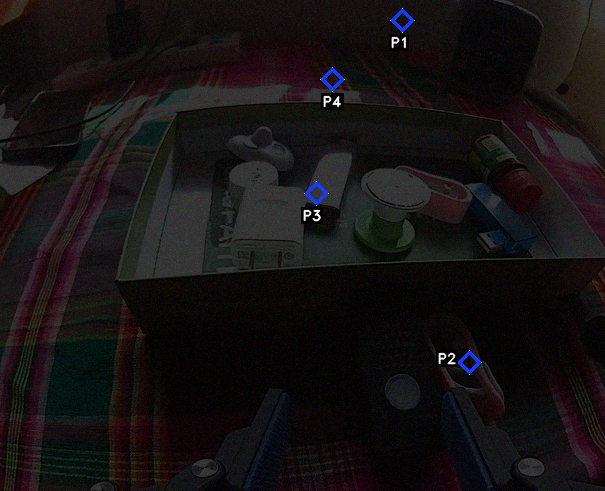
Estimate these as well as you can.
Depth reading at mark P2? 129 millimetres
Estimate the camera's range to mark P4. 374 millimetres
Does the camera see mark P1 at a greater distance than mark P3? yes
